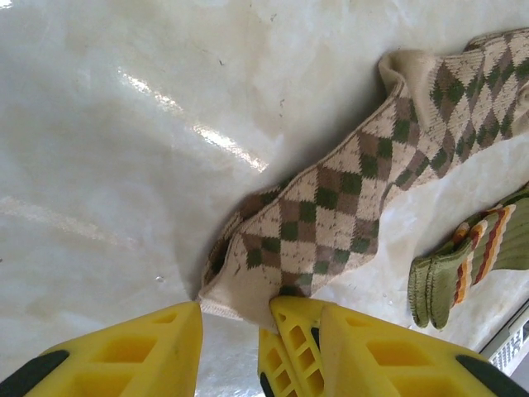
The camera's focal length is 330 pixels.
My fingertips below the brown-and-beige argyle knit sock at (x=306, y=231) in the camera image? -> yes
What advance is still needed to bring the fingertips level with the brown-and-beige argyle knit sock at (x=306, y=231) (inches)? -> about 3.2in
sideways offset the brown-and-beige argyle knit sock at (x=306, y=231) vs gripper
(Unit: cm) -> right by 2.4cm
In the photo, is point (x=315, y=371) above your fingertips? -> no
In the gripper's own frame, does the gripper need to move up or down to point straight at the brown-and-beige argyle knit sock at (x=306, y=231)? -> down
